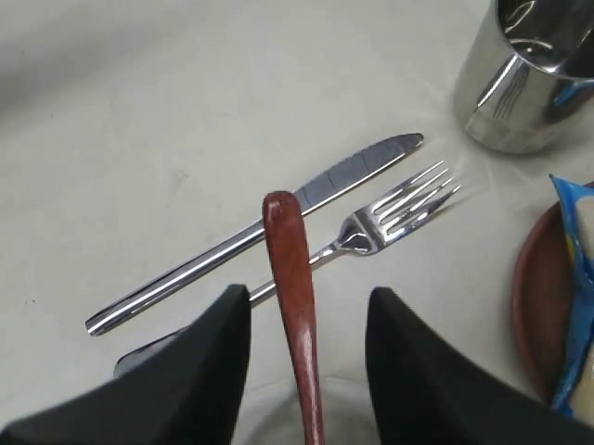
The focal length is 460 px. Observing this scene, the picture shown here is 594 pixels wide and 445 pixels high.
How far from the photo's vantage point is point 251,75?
289mm

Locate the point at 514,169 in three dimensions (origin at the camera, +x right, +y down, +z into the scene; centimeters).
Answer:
(12.3, -2.0, 25.9)

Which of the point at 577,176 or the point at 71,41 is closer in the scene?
the point at 577,176

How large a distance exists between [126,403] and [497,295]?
219 millimetres

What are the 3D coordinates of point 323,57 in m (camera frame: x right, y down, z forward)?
(0.017, -0.093, 0.290)

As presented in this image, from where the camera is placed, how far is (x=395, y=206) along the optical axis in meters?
0.257

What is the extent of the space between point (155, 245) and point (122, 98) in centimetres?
10.0

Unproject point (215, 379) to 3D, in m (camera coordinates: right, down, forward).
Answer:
(-0.014, 0.031, 0.080)

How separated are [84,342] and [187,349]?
7.68 inches

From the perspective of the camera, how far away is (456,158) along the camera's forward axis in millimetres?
264

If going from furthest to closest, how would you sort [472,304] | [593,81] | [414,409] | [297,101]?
[297,101] → [472,304] → [593,81] → [414,409]

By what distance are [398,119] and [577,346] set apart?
0.148 meters

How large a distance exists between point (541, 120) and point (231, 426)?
19.9 cm

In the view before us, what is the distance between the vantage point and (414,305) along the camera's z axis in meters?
0.241

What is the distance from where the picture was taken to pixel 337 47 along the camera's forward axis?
0.956 feet

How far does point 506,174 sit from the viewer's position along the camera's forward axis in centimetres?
25.9

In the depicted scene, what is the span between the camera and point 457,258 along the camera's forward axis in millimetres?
247

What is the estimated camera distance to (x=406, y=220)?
254 millimetres

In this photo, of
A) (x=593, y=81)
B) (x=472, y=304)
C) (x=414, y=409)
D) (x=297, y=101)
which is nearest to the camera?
(x=414, y=409)

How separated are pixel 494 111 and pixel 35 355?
271 millimetres

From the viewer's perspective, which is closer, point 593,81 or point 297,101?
point 593,81

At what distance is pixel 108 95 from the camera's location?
0.958 feet

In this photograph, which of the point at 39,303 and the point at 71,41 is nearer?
the point at 39,303
